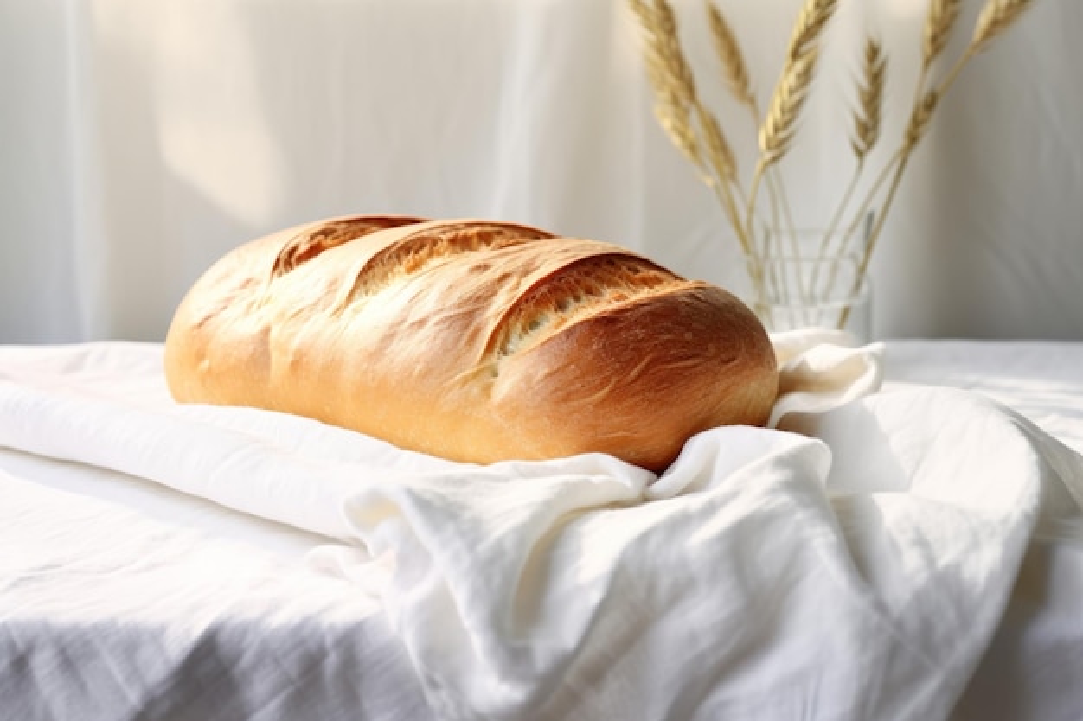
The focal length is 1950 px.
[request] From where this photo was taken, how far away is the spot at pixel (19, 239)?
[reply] Approximately 129.1cm.
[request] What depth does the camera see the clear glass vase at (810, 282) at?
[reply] Approximately 118.3cm.
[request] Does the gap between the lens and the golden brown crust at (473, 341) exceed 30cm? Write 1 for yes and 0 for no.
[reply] 1
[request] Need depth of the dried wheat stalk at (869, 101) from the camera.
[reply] Approximately 118.2cm.
